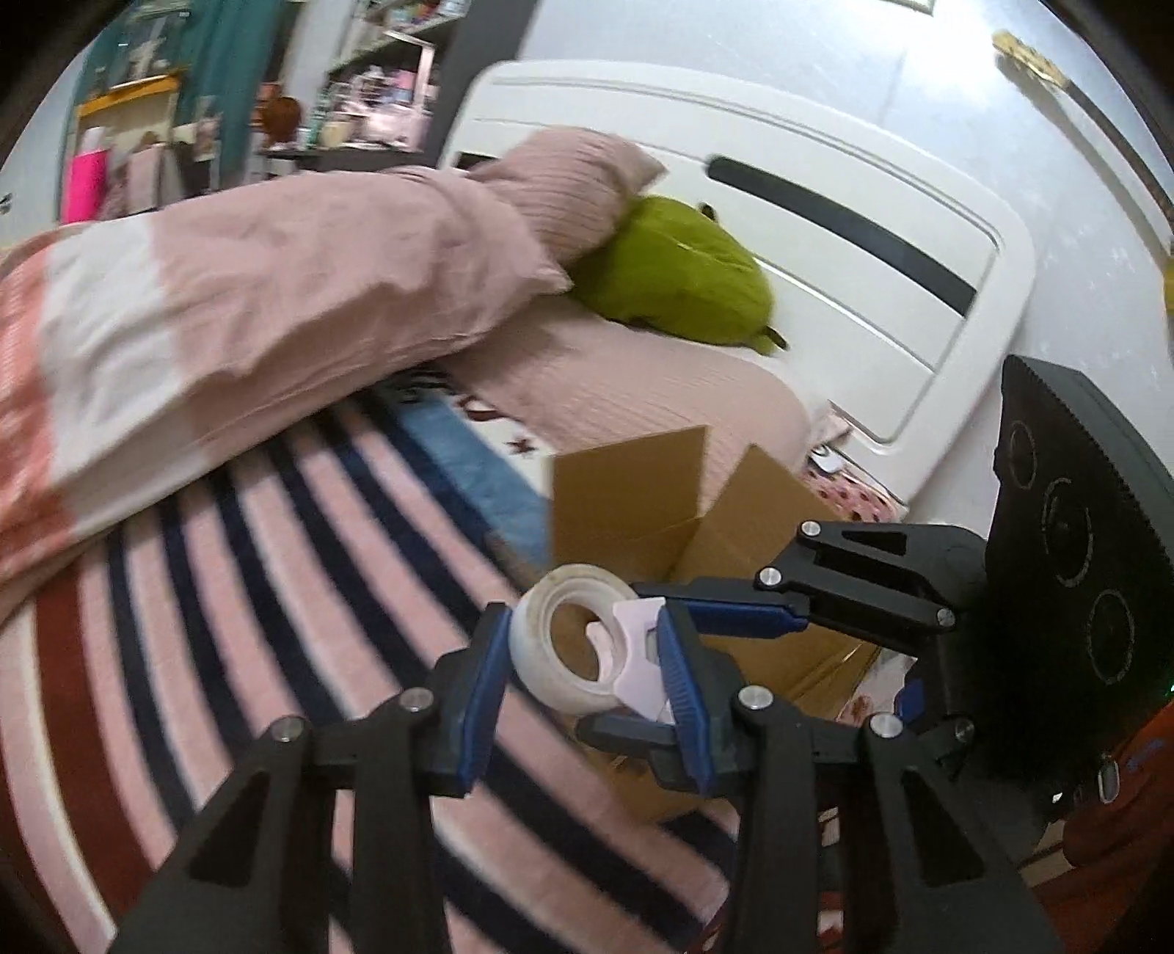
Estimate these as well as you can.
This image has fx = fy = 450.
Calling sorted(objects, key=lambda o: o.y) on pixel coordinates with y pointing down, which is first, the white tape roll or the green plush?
The green plush.
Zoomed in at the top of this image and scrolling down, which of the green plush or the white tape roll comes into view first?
The green plush.
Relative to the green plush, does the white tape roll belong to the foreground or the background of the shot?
The foreground.
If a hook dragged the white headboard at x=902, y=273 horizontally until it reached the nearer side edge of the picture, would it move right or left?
Right.
